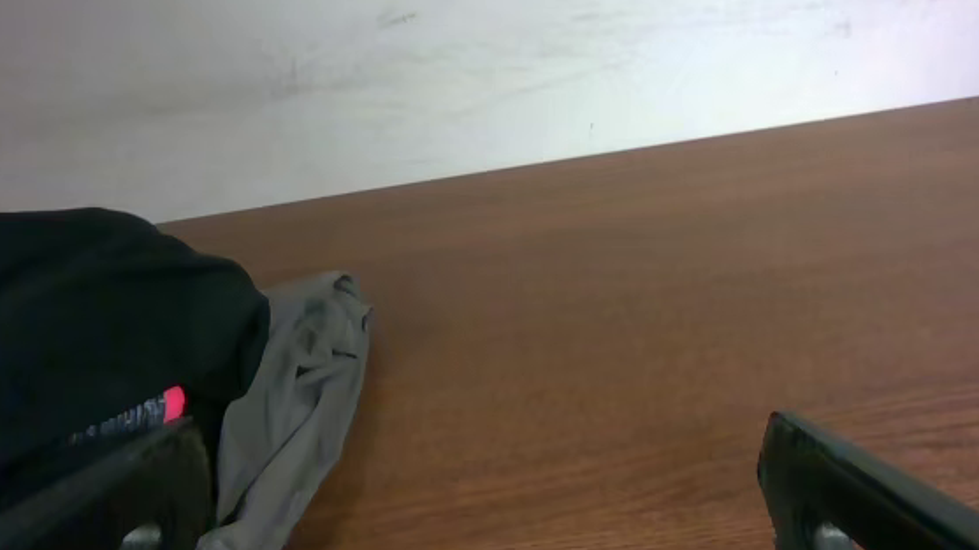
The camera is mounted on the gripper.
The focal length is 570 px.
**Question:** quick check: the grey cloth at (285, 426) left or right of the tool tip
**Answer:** Left

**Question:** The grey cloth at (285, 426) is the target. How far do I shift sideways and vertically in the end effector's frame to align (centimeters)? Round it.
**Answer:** Left by 10 cm, then down by 14 cm

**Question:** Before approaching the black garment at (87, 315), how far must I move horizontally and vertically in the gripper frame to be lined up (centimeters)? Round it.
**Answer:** Left by 17 cm, then down by 6 cm

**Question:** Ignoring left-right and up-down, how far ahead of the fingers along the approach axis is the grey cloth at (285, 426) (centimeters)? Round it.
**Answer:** Approximately 15 cm

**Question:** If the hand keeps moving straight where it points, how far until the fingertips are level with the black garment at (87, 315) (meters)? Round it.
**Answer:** Approximately 0.12 m

